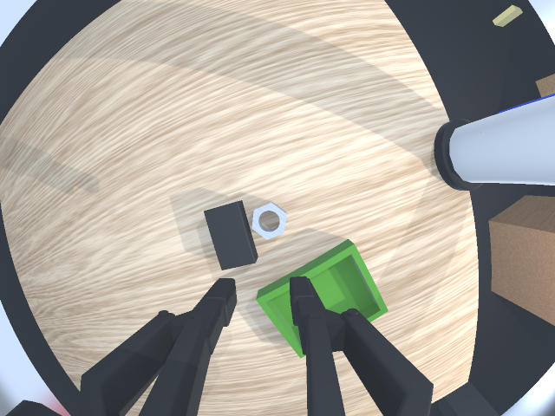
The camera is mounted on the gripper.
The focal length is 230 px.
**Question:** How far are the tips of the gripper jaws from the tray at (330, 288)?
A. 134 mm
B. 616 mm
C. 288 mm
D. 1320 mm
**Answer:** A.

**Question:** Compute the distance along the gripper's forward axis from the finger tips to the nut.
A. 94 mm
B. 56 mm
**Answer:** A.

**Question:** In this image, is the box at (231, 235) less than 200 mm from the tips of the fingers?
A. Yes
B. No
**Answer:** A.

**Question:** State the distance between the gripper fingertips and the point at (379, 180).
A. 27 mm
B. 94 mm
C. 175 mm
D. 50 mm
**Answer:** C.

**Question:** How much should the hand move in the plane at right angles to the fingers to point right at the nut?
A. 1 mm right and 21 mm up
B. 1 mm right and 21 mm down
**Answer:** A.

